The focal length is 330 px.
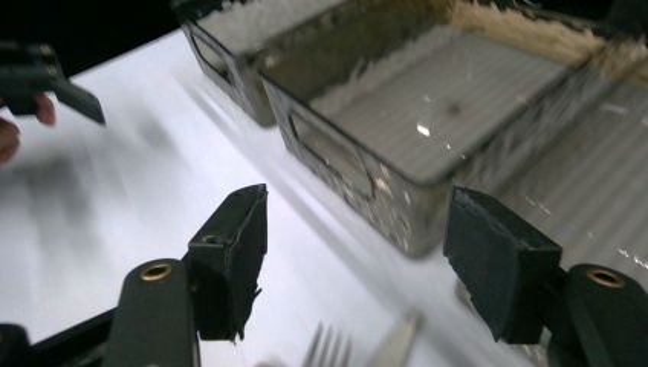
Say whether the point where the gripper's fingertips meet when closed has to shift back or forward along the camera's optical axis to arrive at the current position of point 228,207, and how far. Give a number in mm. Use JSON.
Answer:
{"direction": "back", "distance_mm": 29}

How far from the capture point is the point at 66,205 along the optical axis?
29.4 cm

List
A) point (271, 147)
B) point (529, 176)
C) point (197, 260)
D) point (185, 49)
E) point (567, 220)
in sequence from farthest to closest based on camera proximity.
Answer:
point (185, 49)
point (271, 147)
point (529, 176)
point (567, 220)
point (197, 260)

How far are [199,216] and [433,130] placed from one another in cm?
19.9

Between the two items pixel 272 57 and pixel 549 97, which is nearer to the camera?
pixel 549 97

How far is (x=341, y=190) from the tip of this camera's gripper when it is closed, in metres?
0.12

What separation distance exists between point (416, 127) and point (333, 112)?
77 mm

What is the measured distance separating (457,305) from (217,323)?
0.503 feet

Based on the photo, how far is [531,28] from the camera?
31.5 cm

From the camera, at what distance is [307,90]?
0.30m

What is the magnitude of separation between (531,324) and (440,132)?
8.57 inches

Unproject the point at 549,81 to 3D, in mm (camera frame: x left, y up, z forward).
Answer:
(-196, 88, 286)

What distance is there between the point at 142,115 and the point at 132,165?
0.08 metres

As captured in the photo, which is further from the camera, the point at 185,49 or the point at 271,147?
the point at 185,49

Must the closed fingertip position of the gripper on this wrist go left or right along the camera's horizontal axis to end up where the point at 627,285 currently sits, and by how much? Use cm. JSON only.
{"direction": "right", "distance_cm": 4.7}

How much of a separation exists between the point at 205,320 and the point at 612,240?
227mm

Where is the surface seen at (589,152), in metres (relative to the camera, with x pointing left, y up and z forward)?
(-0.186, 0.022, 0.231)

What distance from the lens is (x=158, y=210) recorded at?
27.0cm

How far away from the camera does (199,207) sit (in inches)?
10.38

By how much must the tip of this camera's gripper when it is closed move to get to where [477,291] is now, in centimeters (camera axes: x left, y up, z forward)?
(-2.9, -2.0, -3.1)

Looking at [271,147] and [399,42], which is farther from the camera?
[399,42]

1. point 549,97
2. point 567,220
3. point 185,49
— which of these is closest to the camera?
point 549,97

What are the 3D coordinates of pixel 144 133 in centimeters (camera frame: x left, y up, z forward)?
(18.5, 5.1, 34.1)

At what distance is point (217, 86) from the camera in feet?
1.22

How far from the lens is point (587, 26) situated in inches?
11.10

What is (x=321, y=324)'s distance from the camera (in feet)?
0.62

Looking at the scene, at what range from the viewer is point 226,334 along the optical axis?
7.0 cm
